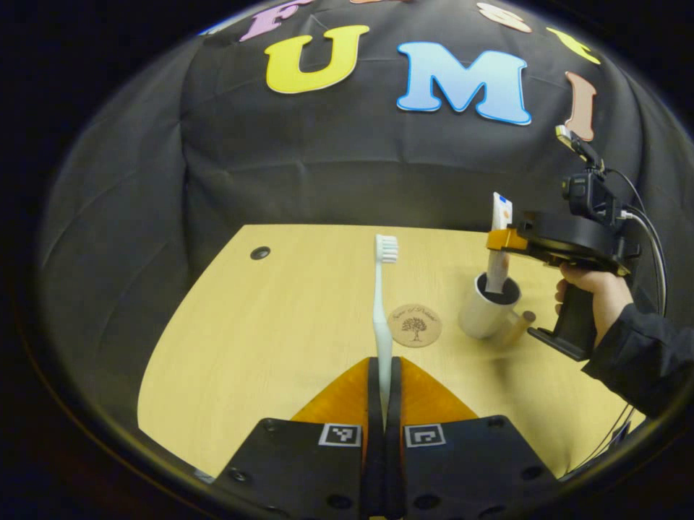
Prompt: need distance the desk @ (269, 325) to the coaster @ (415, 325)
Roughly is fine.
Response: roughly 29 cm

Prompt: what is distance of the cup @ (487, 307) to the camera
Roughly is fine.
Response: It's 31 cm away.

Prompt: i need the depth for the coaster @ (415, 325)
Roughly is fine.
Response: That's 41 cm.

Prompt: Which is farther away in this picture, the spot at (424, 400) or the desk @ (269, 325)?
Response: Looks like the desk @ (269, 325).

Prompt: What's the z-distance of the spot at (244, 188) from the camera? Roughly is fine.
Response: Around 93 cm.

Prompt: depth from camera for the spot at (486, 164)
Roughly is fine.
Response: Approximately 61 cm.

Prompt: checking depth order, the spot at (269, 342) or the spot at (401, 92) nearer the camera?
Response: The spot at (269, 342), by the look of it.

